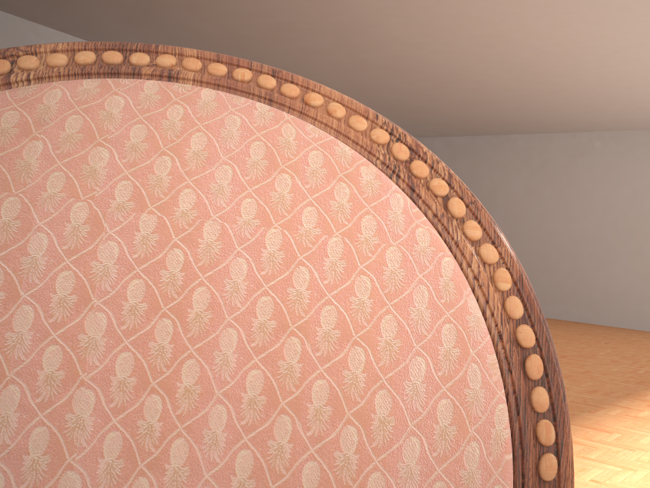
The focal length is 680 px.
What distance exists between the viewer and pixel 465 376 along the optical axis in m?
0.28

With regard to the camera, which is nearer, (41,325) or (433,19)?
(41,325)

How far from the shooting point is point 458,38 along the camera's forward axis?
9.29m

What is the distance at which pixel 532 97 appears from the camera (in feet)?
39.3

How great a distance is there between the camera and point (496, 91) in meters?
11.8

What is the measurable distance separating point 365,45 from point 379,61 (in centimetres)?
78

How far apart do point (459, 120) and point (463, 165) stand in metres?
1.83

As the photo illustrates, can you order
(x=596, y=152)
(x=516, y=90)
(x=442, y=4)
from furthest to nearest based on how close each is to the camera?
(x=596, y=152)
(x=516, y=90)
(x=442, y=4)

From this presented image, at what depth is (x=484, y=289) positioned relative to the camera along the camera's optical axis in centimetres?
30

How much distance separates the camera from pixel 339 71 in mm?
11570

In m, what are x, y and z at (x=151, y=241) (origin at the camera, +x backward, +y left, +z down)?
(-0.28, 0.07, 0.00)

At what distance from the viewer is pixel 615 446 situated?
11.4 feet

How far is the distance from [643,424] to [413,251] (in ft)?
14.5

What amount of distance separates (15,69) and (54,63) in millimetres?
17

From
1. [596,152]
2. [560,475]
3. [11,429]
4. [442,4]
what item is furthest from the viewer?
[596,152]

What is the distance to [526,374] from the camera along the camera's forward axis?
294mm

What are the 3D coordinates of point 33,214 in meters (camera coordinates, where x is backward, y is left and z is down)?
(-0.28, 0.12, -0.01)

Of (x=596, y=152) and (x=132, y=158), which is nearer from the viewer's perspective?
(x=132, y=158)

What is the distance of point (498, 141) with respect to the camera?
15471 mm

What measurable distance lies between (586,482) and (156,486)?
9.67 ft

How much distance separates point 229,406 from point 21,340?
8 cm

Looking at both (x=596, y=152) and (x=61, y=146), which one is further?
(x=596, y=152)

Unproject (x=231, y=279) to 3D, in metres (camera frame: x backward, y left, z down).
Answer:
(-0.28, 0.04, 0.01)
